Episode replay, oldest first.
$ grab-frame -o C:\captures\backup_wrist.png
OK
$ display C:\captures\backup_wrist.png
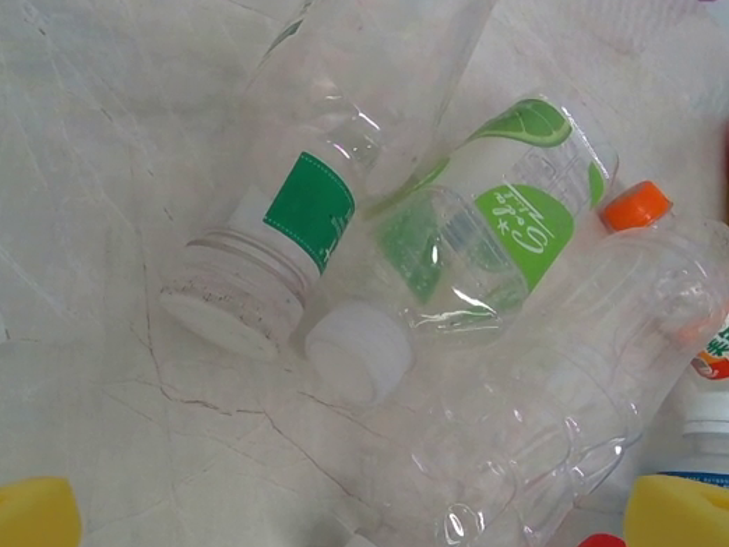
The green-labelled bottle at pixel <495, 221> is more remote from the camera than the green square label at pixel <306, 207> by 2.9 cm.
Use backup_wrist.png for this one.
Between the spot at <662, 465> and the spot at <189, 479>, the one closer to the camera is the spot at <189, 479>.
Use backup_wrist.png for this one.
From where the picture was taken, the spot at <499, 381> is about 19.7 cm away.
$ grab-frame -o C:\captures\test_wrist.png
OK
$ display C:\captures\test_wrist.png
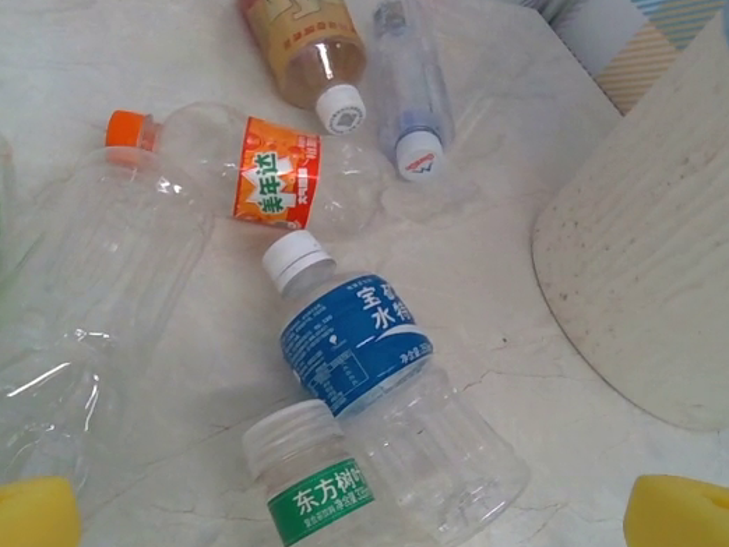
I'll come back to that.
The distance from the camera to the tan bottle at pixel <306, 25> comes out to 36.9 cm.
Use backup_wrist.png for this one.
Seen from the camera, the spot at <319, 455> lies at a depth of 19.4 cm.
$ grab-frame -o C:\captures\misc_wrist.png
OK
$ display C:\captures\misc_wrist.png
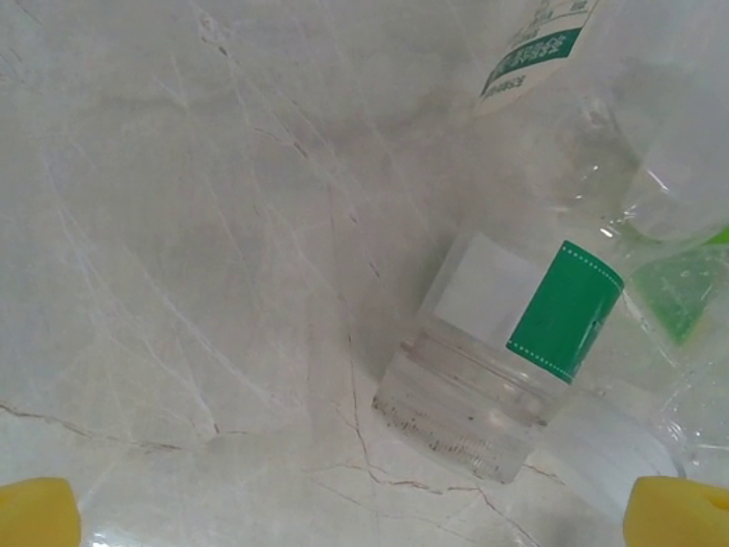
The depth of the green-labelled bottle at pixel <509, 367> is 12.0 cm.
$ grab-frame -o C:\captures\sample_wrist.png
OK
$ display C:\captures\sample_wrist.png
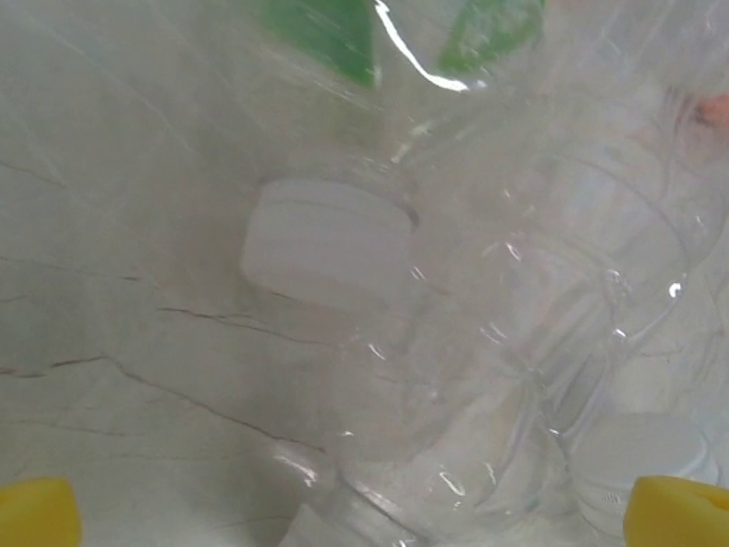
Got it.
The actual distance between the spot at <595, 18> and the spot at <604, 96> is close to 3.0 cm.
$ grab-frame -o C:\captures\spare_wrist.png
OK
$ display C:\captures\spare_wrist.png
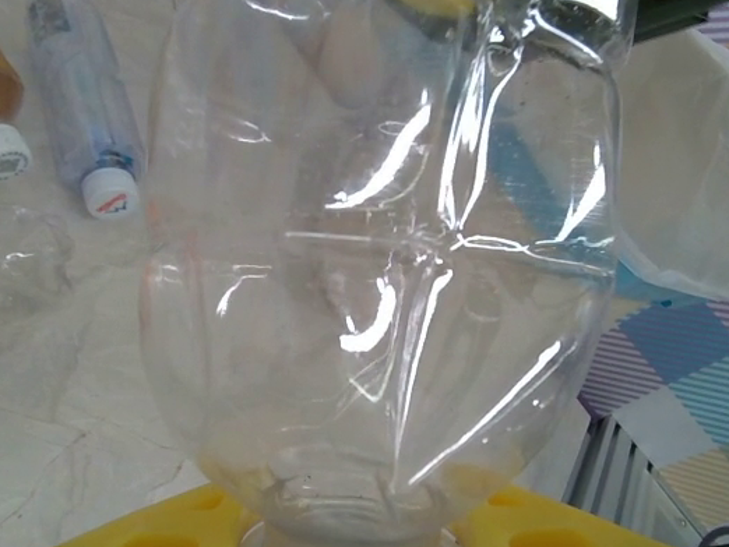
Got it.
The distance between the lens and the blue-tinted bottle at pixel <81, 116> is 34.5 cm.
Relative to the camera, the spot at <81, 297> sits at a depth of 31.8 cm.
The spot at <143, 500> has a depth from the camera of 27.4 cm.
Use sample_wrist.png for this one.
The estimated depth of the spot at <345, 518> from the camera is 10.5 cm.
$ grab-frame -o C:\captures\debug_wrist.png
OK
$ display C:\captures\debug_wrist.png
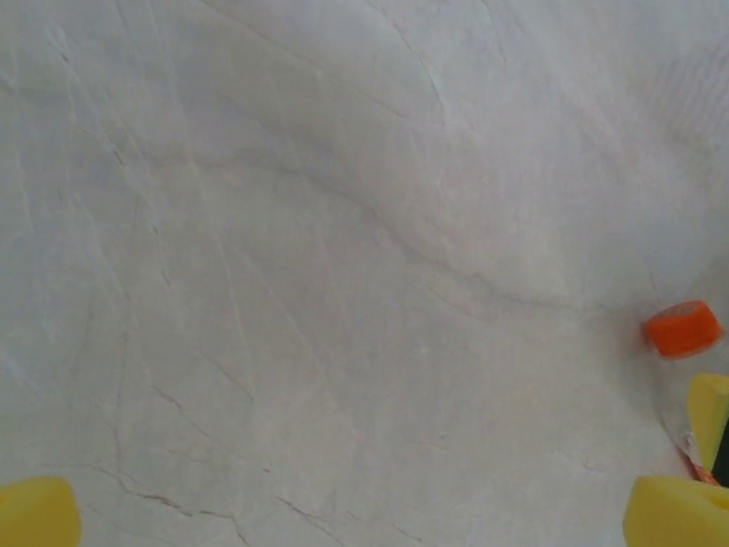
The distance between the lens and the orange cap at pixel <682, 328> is 27.1 cm.
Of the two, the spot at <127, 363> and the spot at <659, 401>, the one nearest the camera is the spot at <127, 363>.
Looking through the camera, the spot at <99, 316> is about 15.4 cm away.
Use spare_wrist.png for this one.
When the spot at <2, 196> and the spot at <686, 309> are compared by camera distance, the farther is the spot at <686, 309>.
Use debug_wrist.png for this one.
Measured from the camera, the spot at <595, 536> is 24.9 cm away.
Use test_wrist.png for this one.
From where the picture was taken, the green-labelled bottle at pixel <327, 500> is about 19.9 cm away.
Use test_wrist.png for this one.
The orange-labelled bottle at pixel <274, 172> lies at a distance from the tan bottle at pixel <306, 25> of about 13.9 cm.
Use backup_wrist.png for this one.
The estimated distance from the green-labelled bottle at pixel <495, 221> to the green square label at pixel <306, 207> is 6.8 cm.
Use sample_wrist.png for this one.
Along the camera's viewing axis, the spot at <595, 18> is 21.5 cm out.
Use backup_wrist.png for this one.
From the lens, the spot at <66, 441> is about 15.2 cm away.
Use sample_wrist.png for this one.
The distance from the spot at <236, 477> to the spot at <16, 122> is 8.9 cm.
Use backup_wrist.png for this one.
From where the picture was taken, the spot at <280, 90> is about 17.0 cm away.
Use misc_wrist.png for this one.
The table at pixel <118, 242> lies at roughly 13.9 cm from the camera.
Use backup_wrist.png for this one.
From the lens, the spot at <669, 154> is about 39.0 cm away.
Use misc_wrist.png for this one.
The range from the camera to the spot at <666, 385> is 18.7 cm.
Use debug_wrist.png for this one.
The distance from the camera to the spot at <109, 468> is 14.8 cm.
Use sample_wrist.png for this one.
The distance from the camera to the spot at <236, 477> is 12.6 cm.
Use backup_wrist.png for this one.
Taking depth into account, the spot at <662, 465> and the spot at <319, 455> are 21.3 cm apart.
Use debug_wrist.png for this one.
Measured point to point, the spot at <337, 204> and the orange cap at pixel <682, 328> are 18.7 cm apart.
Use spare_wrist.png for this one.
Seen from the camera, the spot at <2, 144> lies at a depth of 29.4 cm.
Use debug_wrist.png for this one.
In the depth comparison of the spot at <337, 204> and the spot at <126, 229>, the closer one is the spot at <126, 229>.
